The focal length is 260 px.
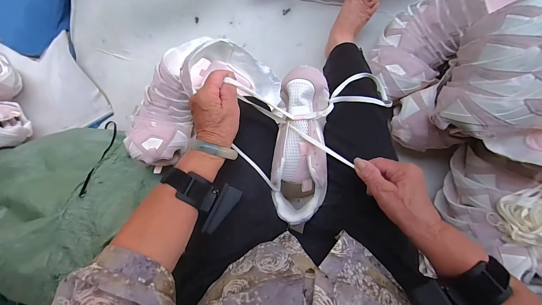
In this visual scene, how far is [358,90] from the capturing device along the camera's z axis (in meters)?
0.52

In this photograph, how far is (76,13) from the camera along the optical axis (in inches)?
32.38

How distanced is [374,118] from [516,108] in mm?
268

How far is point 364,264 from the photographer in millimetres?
322

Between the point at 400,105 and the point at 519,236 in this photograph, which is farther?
the point at 400,105

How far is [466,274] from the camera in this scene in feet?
0.88

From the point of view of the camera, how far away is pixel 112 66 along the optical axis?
0.85 m

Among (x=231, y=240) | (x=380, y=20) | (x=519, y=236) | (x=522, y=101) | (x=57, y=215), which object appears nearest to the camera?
(x=231, y=240)

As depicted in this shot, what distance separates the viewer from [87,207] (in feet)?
2.02

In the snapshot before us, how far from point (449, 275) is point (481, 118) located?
347mm

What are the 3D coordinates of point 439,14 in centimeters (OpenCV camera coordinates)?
(38.0, -31.1, 59.4)

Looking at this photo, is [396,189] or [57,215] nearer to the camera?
[396,189]

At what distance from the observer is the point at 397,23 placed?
0.64m

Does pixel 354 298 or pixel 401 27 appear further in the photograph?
pixel 401 27

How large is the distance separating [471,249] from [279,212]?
0.24 meters

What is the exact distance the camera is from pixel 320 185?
1.331 feet

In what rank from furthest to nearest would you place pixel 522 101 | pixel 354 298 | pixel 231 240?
pixel 522 101
pixel 231 240
pixel 354 298

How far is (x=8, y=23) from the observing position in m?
0.86

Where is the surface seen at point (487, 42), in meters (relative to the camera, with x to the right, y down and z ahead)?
(0.399, -0.202, 0.484)

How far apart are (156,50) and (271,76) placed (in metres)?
0.46

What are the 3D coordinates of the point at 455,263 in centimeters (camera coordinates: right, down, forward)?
(19.0, 11.4, 27.0)

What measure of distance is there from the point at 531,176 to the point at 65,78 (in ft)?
4.22

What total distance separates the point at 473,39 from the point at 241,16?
0.59m
